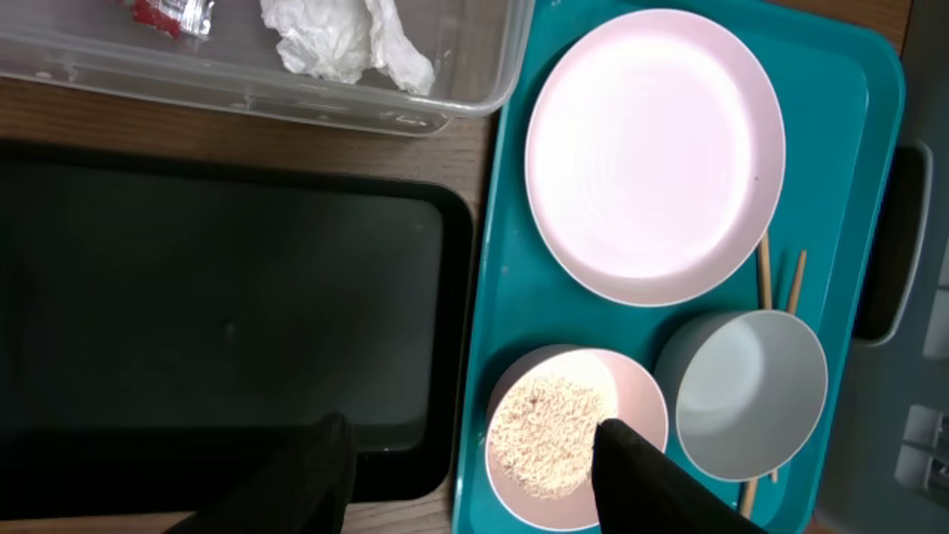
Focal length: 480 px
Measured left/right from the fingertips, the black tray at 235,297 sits 0.142 m left.
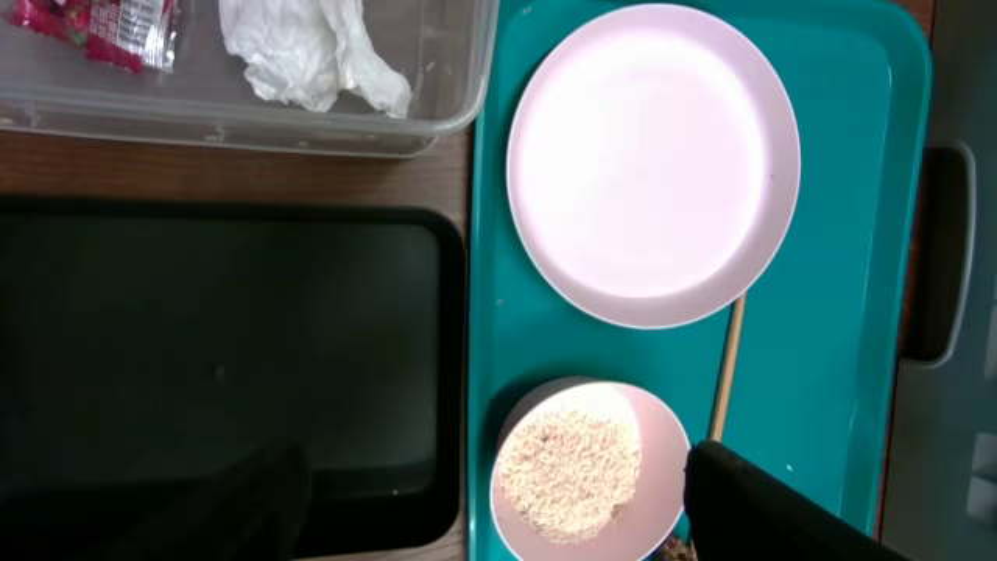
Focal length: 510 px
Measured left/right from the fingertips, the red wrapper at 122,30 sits 0.178 m left.
